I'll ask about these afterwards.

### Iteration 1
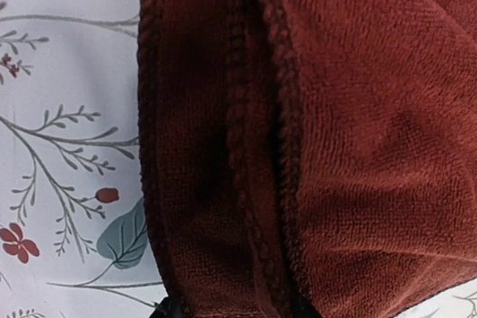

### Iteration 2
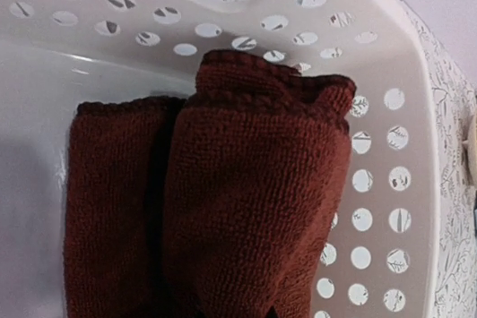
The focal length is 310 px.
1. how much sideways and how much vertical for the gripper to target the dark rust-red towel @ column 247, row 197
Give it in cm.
right 0.2, then up 4.8
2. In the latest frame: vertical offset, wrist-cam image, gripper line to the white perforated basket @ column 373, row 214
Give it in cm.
up 2.3
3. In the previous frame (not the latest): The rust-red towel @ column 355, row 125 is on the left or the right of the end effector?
right
